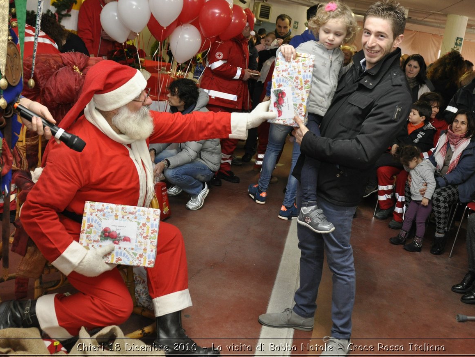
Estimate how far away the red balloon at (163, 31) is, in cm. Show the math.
Opposite edges: (147, 23), (173, 30)
Real span: about 29.5 cm
Apparent span = sqrt((173 - 147)^2 + (30 - 23)^2) = 27 px
Focal length: about 450 px
Distance from the camera = focal length * real span / apparent span = 450 * 29.5 / 27 = 491.7 cm
